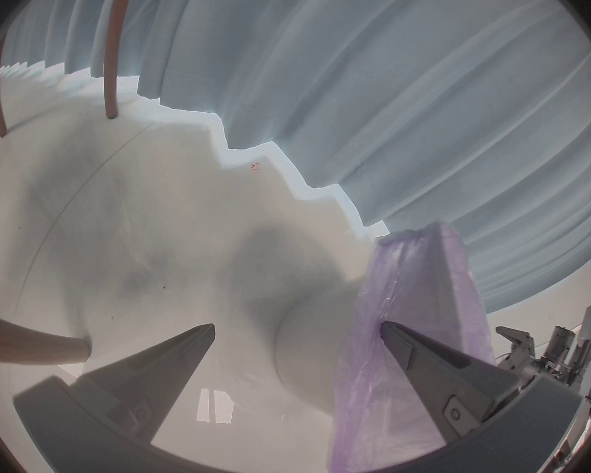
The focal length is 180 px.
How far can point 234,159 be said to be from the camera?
364mm

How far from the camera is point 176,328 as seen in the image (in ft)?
0.601

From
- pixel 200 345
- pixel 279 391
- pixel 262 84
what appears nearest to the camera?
pixel 200 345

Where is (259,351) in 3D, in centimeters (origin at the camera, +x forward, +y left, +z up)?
(22.6, 5.2, -16.5)

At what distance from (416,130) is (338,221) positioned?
1.015 ft

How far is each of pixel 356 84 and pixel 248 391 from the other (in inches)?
22.12

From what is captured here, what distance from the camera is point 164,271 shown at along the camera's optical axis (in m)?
0.206

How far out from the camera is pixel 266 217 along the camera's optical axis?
13.55 inches

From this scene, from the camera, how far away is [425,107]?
29.8cm

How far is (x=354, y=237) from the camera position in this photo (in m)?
0.491

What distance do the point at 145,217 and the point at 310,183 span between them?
1.154ft

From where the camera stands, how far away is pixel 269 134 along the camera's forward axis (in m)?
0.383

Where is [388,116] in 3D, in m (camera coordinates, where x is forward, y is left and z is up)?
(0.282, -0.181, 0.234)

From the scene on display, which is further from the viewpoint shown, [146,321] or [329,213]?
[329,213]

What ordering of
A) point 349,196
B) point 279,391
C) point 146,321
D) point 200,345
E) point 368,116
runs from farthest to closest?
point 349,196 → point 368,116 → point 279,391 → point 146,321 → point 200,345

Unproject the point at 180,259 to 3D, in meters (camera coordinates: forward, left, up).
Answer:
(0.225, 0.163, -0.033)

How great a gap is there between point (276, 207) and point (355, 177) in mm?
268

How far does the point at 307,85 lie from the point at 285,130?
0.124 meters

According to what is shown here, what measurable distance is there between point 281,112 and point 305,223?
0.828 ft

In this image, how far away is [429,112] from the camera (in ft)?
0.992

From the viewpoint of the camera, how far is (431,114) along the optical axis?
30.2 cm

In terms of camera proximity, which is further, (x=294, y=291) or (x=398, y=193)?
(x=398, y=193)
